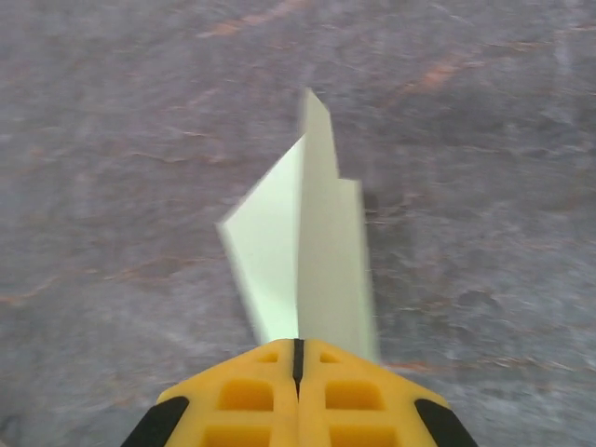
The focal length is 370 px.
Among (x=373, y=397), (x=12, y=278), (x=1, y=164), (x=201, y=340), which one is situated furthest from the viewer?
(x=1, y=164)

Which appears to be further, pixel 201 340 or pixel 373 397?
pixel 201 340

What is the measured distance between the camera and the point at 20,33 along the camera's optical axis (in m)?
0.39

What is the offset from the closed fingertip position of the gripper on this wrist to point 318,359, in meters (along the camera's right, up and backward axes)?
(0.003, 0.005, 0.014)

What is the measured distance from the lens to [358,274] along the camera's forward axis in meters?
0.21

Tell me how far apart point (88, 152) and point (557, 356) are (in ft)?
1.24

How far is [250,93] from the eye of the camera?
263 mm

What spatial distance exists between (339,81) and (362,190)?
2.92 inches

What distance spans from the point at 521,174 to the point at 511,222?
0.03 metres

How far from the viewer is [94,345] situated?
0.31 m

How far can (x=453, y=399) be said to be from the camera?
194mm

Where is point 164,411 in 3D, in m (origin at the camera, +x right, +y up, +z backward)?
(-0.023, -0.032, -0.060)

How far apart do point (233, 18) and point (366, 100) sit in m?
0.13

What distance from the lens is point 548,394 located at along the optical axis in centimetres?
17.8

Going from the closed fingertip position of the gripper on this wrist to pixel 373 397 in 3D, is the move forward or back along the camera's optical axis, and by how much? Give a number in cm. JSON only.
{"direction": "back", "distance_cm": 2.3}

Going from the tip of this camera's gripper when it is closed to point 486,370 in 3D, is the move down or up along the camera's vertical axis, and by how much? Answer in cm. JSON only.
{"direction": "down", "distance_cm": 4.3}

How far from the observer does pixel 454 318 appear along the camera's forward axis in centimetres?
19.7

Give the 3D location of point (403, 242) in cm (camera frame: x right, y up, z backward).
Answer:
(5.9, -1.3, -21.1)

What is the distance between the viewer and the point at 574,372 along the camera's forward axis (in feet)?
0.57

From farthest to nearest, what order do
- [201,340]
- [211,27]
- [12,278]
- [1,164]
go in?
[1,164], [12,278], [211,27], [201,340]

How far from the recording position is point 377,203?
0.22m

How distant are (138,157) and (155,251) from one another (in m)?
0.08

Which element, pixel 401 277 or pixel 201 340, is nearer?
pixel 401 277

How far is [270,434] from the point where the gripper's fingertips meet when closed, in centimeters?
3.8

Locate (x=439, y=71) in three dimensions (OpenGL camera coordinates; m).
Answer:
(0.080, 0.087, -0.211)

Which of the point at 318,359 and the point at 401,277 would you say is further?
the point at 401,277

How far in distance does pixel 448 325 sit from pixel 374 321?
41mm
